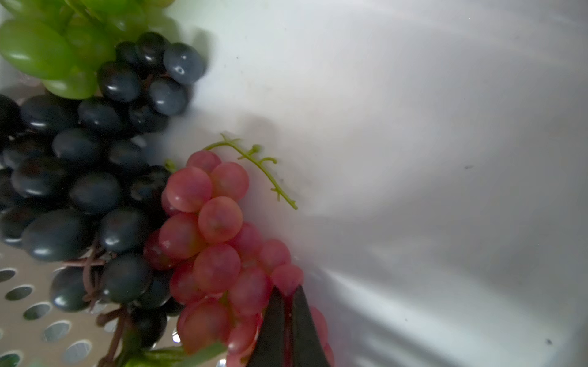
[request] Pick the nearer of pixel (347, 287) and pixel (72, 187).
[reply] Pixel (72, 187).
[request] What's the 3D distance pixel (57, 191) to pixel (72, 187)? Use metres.
[reply] Approx. 0.006 metres.
[request] Tell me how far into the scene pixel (183, 334) sits, measured from the camera. Use metres.
[reply] Approx. 0.079 metres.
[request] How far apart, point to point, are pixel (399, 350) and pixel (183, 334)? Use metres.
[reply] Approx. 0.101 metres.
[request] Between pixel (466, 135) and pixel (347, 287), what's the distance? Use metres.
[reply] Approx. 0.083 metres.
[request] depth of pixel (466, 135)
Use metres.
[reply] Approx. 0.084 metres.
